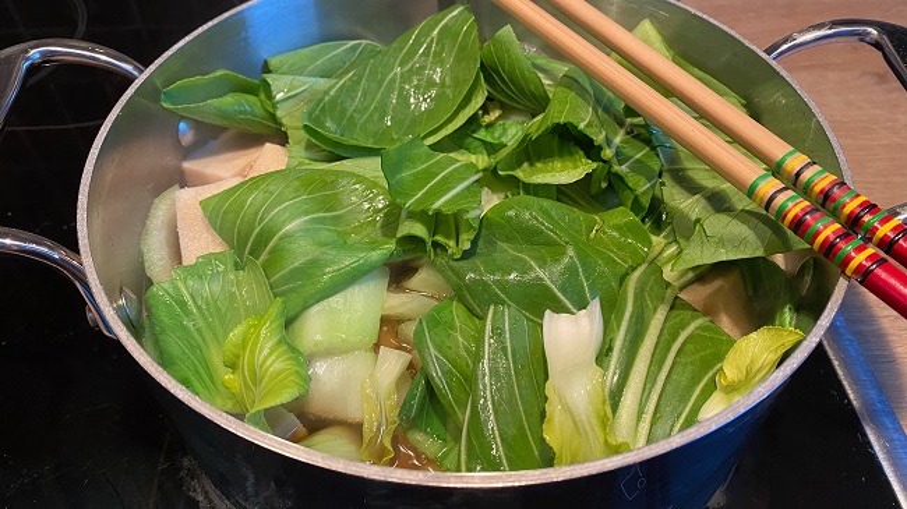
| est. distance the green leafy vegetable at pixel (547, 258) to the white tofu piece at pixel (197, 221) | 5.0 inches |
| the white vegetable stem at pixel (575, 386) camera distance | 13.3 inches |
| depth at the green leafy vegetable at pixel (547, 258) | 14.4 inches |
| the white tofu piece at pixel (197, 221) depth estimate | 16.1 inches |
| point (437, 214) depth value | 15.0 inches |
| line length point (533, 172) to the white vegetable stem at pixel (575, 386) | 3.7 inches |
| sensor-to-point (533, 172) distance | 15.8 inches |
